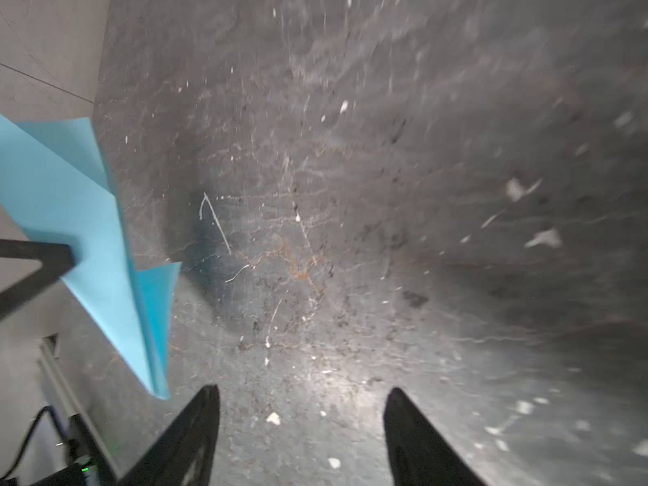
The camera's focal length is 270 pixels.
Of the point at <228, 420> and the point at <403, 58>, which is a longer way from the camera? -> The point at <228, 420>
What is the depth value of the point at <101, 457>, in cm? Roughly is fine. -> 33 centimetres
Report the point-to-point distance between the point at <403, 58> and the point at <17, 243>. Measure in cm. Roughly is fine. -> 26 centimetres
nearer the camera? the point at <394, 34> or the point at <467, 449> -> The point at <467, 449>
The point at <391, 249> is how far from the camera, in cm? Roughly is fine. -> 17 centimetres
